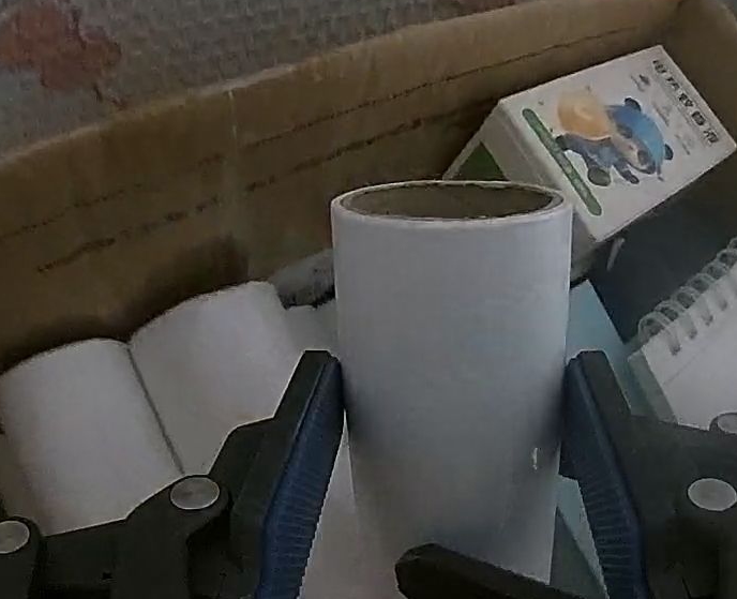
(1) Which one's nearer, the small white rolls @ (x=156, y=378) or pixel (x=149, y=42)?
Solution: The small white rolls @ (x=156, y=378).
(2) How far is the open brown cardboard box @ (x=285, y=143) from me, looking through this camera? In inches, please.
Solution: 6.1 inches.
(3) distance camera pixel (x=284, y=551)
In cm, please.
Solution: 8.4 centimeters.
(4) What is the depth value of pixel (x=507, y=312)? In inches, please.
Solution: 4.1 inches.
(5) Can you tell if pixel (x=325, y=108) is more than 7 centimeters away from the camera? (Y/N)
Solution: Y.
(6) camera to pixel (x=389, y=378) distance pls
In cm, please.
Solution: 11.1 centimeters.
